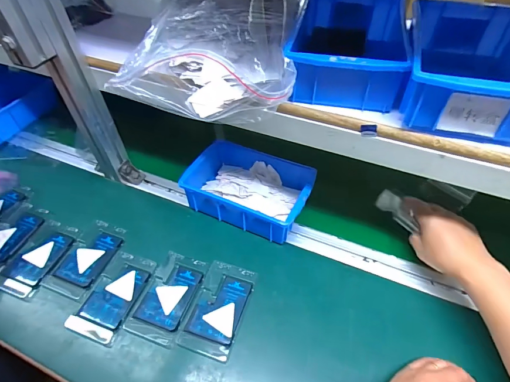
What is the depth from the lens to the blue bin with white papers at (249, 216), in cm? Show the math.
Edges: (191, 164), (302, 209)
True span across the line of sight: about 21.0 cm
Span in pixels = sqrt((302 - 191)^2 + (209 - 164)^2) = 120 px
Focal length: about 330 px
Distance = focal length * true span / span in pixels = 330 * 21.0 / 120 = 57.8 cm
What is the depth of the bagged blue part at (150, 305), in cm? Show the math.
Edges: (186, 257), (146, 339)
True span across the line of sight: about 13.2 cm
Span in pixels = sqrt((186 - 146)^2 + (339 - 257)^2) = 91 px
Distance = focal length * true span / span in pixels = 330 * 13.2 / 91 = 47.9 cm
